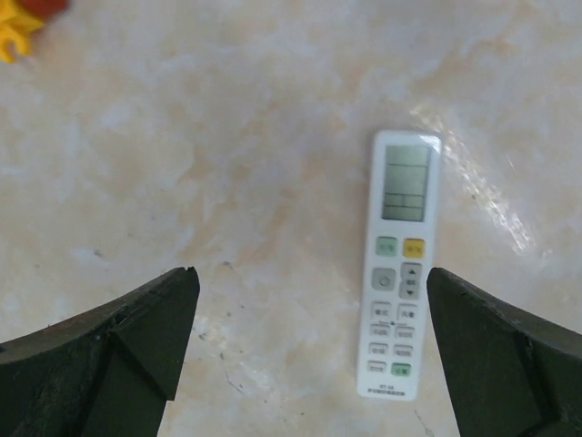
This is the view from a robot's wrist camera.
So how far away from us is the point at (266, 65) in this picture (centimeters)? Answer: Estimated at 21.8 cm.
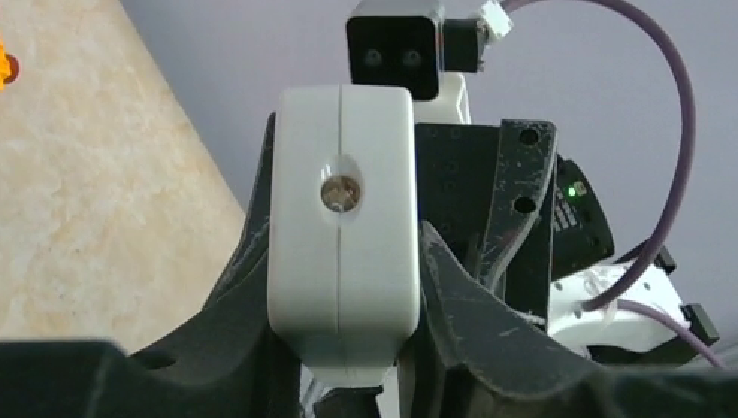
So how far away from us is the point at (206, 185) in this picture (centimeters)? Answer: Estimated at 83.0 cm.
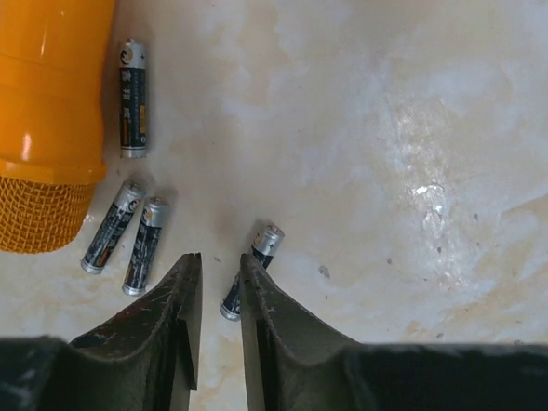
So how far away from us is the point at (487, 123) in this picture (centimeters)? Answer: Estimated at 15.3 cm.
